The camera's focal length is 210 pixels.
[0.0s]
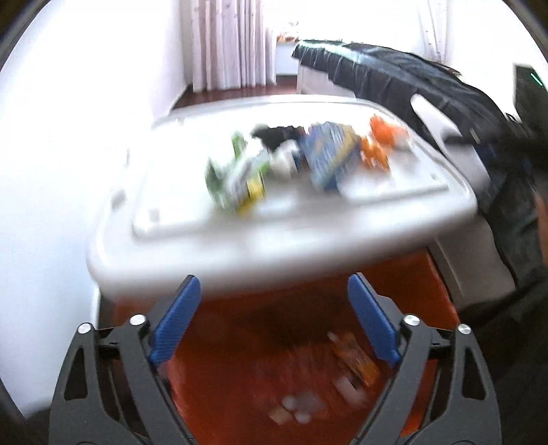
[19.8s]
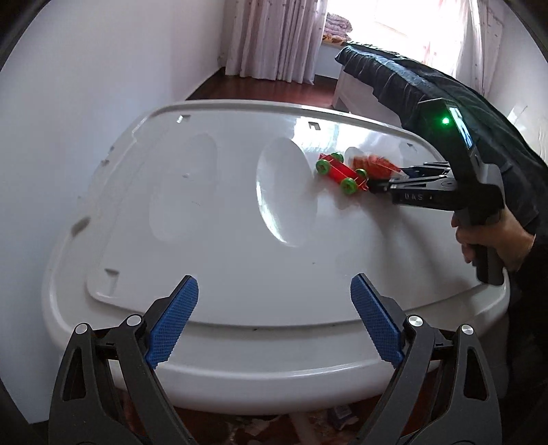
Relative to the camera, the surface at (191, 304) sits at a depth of 0.096 meters.
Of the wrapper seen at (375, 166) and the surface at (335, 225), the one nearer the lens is the surface at (335, 225).
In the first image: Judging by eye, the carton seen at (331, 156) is 0.222 meters from the camera.
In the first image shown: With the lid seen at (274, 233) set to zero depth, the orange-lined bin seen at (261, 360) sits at 0.177 meters.
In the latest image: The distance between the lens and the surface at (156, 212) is 0.187 meters.
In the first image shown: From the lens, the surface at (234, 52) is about 1.408 meters away.
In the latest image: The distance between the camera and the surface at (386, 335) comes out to 0.067 meters.
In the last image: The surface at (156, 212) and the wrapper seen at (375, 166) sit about 0.258 meters from each other.
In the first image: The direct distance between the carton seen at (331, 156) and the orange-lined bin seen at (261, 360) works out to 0.425 meters.
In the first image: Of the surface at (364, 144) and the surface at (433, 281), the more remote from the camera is the surface at (364, 144).
